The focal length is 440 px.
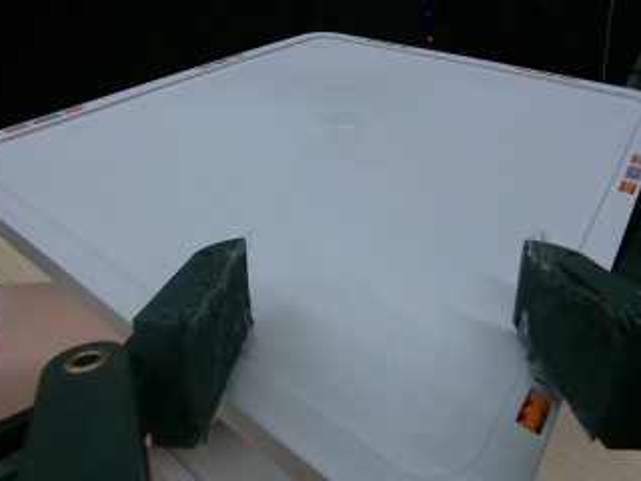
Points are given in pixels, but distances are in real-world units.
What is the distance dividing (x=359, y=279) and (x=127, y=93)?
0.190 metres

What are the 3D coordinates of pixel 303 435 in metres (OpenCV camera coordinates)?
(-0.003, 0.041, 0.091)

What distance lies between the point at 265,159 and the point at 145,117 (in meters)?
0.077

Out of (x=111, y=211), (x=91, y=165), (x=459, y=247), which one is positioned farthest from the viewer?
(x=91, y=165)

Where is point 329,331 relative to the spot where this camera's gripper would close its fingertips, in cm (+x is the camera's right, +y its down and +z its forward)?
(-1.3, 1.7, 0.3)

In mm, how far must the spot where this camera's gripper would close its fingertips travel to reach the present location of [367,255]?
26

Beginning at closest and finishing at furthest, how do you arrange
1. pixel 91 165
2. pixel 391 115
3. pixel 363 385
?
pixel 363 385, pixel 91 165, pixel 391 115

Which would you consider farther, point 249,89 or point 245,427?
point 249,89

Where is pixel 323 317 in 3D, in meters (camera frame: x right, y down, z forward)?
(0.001, 0.021, 0.118)

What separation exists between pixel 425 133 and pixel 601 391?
16.0cm

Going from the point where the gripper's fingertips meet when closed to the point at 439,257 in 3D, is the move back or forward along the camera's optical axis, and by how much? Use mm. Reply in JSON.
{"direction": "forward", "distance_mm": 24}

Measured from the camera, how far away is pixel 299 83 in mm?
261

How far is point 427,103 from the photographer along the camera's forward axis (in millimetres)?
233

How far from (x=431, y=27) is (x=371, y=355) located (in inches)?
75.07

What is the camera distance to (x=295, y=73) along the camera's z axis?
0.273m

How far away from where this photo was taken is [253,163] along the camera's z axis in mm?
186

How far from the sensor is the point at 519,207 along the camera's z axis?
0.509 ft

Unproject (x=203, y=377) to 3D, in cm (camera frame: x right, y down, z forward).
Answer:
(-1.9, 2.2, 7.2)

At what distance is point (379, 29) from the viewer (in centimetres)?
168.6

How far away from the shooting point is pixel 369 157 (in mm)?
188

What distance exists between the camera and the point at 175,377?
6.6 cm

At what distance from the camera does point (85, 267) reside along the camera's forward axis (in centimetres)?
11.5

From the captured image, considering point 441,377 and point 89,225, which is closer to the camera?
point 441,377

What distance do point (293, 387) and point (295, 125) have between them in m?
0.145

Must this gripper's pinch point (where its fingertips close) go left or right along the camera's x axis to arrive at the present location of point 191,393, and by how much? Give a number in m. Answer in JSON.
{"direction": "left", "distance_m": 0.035}

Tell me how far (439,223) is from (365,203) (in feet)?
0.096
